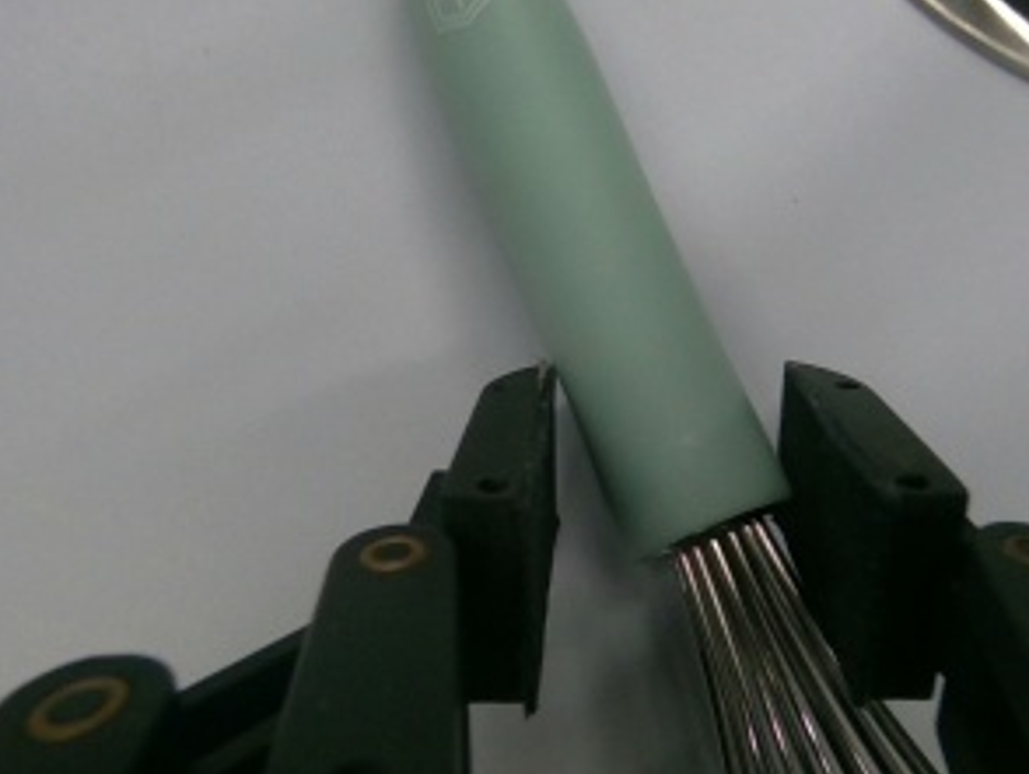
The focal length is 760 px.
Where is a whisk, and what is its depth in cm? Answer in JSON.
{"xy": [645, 450], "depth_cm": 9.4}
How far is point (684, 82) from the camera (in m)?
0.135
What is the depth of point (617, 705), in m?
0.109
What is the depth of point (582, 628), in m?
0.112
